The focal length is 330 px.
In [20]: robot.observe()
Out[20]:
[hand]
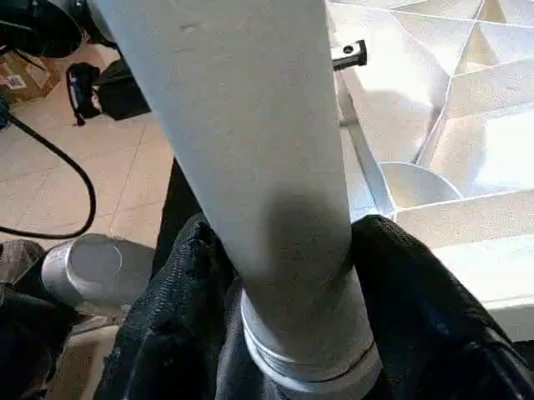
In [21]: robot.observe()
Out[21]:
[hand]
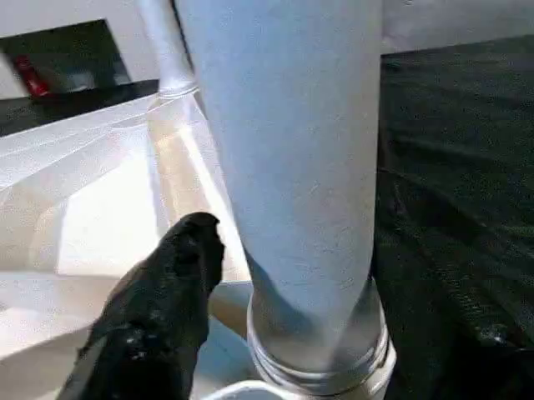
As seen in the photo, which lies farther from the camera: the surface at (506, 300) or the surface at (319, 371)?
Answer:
The surface at (506, 300)
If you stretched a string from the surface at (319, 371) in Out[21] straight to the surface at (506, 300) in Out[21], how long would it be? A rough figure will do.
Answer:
14cm
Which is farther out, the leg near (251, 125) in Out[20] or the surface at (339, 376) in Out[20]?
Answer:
The surface at (339, 376) in Out[20]
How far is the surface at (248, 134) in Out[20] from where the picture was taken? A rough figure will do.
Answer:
6cm
